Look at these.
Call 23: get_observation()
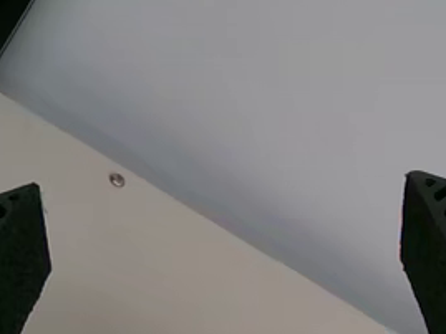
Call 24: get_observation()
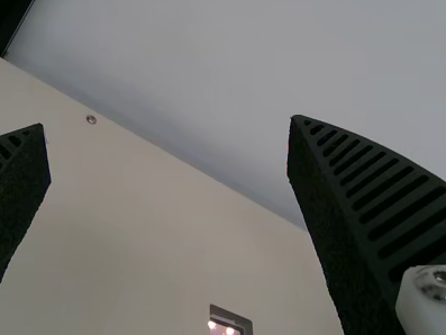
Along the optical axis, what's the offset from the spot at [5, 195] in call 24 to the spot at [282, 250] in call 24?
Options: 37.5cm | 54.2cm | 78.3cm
54.2cm
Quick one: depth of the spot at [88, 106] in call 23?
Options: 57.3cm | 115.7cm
57.3cm
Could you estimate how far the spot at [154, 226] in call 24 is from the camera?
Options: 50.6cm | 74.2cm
50.6cm
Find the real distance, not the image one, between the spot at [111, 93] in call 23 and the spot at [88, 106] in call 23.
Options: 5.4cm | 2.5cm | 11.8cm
2.5cm
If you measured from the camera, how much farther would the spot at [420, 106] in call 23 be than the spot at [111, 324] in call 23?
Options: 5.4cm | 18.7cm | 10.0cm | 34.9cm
10.0cm
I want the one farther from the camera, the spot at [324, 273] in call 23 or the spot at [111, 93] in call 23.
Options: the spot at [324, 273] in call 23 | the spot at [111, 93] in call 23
the spot at [324, 273] in call 23
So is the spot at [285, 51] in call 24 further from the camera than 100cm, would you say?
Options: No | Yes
No
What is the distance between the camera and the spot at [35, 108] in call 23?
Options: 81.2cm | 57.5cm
57.5cm
